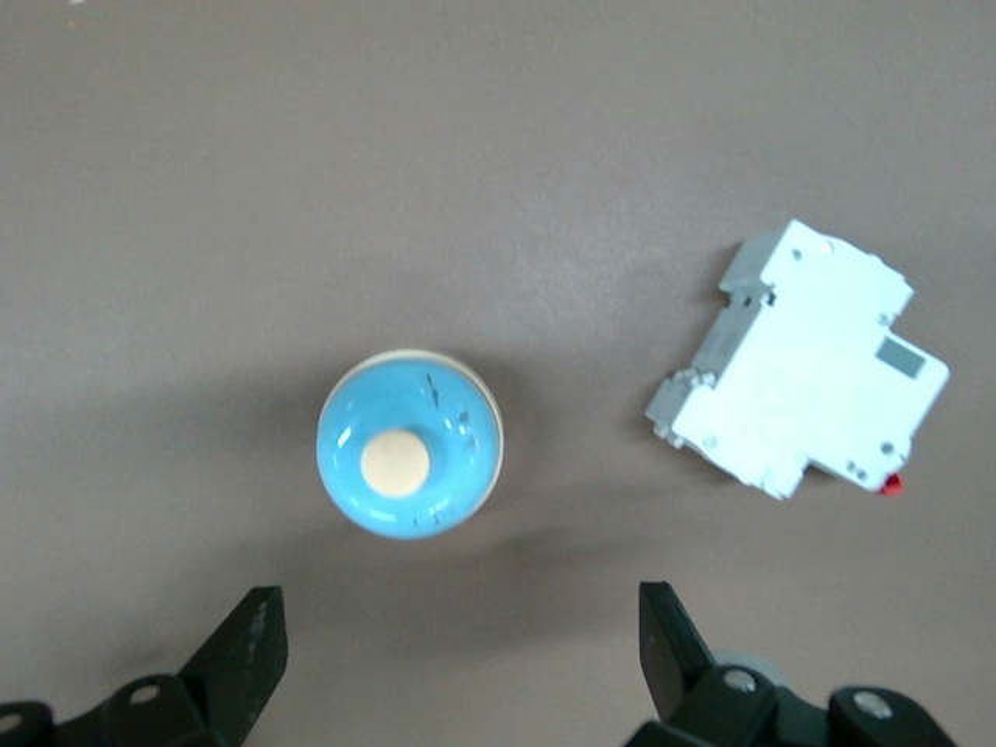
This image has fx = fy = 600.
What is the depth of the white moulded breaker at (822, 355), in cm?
18.0
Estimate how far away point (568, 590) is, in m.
0.220
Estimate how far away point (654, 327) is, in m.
0.213
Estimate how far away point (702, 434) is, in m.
0.181
